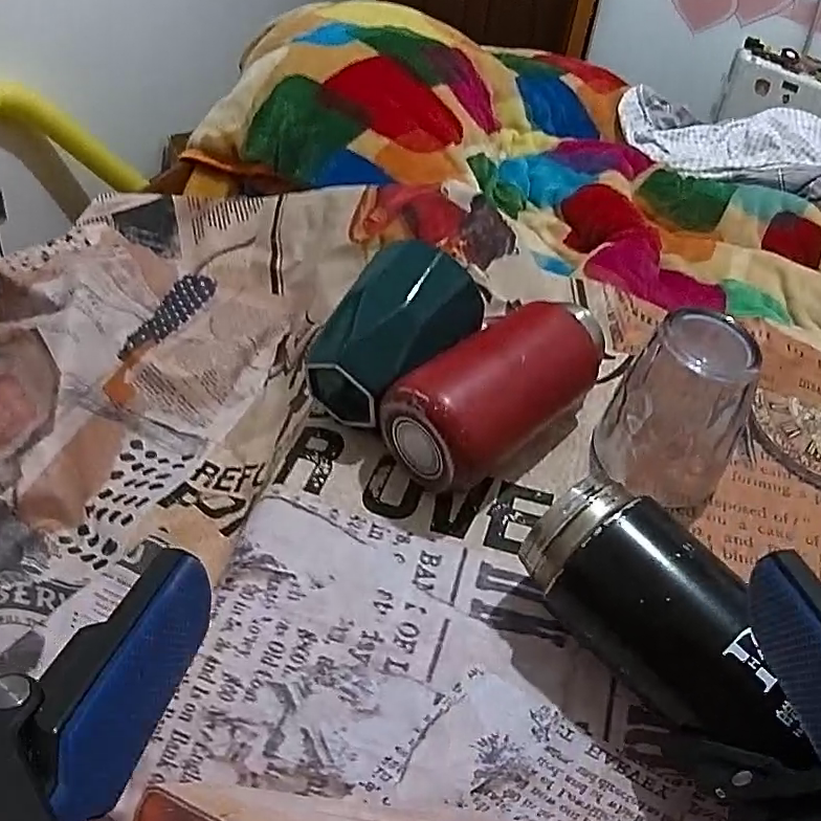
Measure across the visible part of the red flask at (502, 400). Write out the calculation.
Actual size ≈ 5.7 cm
Opposite edges: (466, 339), (527, 442)
Size in the image = √((527 - 466)² + (442 - 339)²) = 120 px
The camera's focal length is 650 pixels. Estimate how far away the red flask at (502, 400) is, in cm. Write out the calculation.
Depth = focal length × actual size / size in the image = 650 × 5.7 / 120 = 30.9 cm
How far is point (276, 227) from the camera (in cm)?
63.9
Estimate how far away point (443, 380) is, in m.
0.287
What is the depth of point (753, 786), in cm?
15.9
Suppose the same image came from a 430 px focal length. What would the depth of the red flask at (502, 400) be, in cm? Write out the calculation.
Depth = focal length × actual size / size in the image = 430 × 5.7 / 120 = 20.4 cm
